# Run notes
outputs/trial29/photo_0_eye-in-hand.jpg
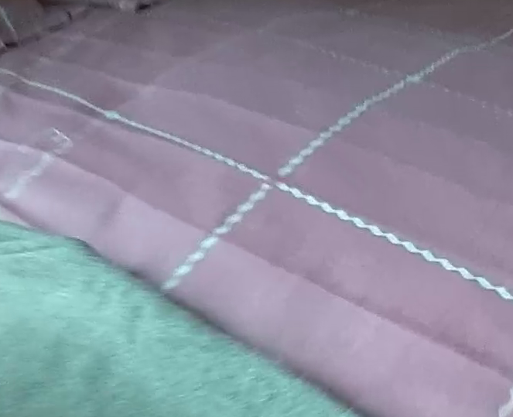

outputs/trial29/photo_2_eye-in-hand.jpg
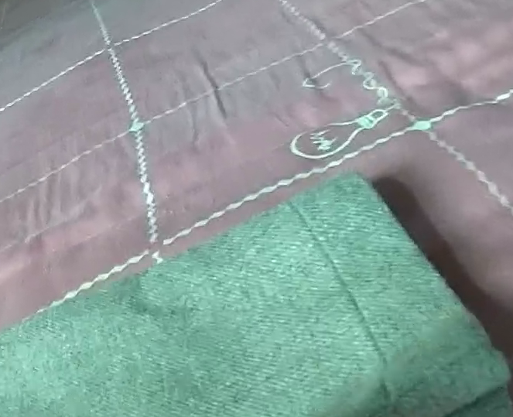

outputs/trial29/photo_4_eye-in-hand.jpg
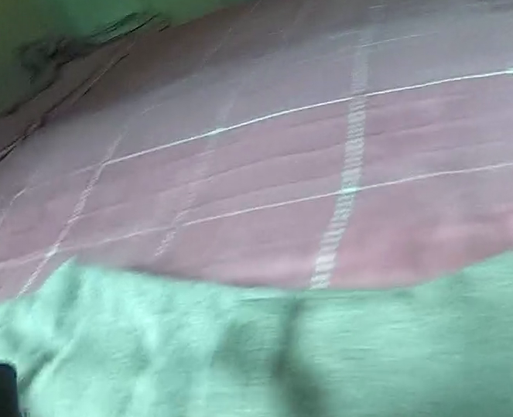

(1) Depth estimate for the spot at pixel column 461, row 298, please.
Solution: 26.2 cm
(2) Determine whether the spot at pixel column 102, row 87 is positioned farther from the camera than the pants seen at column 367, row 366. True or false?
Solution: true
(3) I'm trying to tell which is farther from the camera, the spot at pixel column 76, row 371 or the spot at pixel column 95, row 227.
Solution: the spot at pixel column 95, row 227
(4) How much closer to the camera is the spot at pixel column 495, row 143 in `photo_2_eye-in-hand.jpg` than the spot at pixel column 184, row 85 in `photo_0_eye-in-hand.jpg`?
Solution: 19.4 cm
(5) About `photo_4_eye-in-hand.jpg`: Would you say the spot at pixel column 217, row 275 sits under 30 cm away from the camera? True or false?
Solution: false
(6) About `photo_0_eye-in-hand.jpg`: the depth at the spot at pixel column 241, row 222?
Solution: 32.6 cm
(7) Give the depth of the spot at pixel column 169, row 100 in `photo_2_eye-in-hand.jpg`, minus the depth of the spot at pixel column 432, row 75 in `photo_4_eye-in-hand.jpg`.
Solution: -17.3 cm
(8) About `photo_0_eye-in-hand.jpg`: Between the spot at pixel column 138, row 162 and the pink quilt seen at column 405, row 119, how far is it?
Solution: 18.8 cm
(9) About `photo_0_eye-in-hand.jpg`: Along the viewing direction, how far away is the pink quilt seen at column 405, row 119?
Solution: 40.7 cm
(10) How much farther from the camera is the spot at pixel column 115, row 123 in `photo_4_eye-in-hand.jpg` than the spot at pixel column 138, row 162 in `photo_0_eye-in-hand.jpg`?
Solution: 48.7 cm
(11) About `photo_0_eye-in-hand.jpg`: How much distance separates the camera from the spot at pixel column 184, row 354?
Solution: 25.7 cm
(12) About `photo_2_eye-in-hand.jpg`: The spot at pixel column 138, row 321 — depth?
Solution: 24.5 cm
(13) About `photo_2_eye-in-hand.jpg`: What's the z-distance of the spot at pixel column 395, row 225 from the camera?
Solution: 22.7 cm
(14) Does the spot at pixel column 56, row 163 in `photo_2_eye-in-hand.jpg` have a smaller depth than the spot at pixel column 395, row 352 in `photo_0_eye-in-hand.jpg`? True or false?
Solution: false
